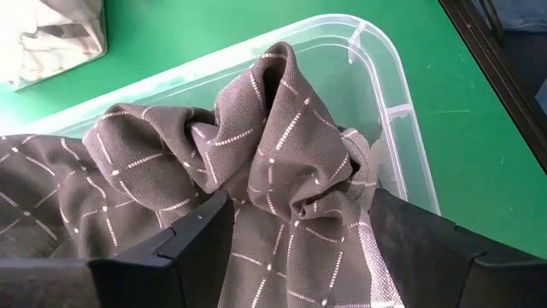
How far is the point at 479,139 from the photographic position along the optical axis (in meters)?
0.23

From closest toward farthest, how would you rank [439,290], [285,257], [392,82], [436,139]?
[439,290], [392,82], [285,257], [436,139]

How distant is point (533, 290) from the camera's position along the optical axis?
4.5cm

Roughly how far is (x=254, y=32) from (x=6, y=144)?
23.1 centimetres

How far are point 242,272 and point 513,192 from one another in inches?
8.58

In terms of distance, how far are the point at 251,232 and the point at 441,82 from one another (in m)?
0.20

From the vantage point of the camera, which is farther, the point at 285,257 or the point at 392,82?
the point at 285,257

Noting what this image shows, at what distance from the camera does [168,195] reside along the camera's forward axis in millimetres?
158

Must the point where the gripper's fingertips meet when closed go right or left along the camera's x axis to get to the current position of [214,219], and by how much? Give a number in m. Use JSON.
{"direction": "left", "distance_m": 0.028}

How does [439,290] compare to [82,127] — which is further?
[82,127]

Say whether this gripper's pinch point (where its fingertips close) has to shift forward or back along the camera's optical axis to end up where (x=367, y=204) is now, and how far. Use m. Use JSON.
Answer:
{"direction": "forward", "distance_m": 0.040}

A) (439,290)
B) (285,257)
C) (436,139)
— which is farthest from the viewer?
(436,139)

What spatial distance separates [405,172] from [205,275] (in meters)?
0.09

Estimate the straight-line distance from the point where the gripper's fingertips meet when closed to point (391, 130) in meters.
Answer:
0.05

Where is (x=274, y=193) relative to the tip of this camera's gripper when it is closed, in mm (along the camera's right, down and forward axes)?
(-11, 2, 52)

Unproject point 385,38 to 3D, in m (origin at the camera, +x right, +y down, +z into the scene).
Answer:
(0.046, -0.050, 0.116)

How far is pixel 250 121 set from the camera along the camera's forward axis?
133mm

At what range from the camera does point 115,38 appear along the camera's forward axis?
36.3 cm

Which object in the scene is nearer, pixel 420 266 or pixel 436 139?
pixel 420 266

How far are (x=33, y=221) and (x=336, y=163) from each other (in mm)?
204

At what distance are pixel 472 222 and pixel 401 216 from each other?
0.617 ft

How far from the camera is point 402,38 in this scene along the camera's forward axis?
0.25m

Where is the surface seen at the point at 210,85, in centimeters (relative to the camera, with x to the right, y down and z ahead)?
(-3.6, -3.9, 15.2)

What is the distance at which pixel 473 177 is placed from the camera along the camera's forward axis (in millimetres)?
225

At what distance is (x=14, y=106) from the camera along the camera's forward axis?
412 millimetres

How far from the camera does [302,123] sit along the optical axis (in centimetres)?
12.5

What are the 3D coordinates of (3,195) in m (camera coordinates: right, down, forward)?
(-0.174, 0.025, 0.175)
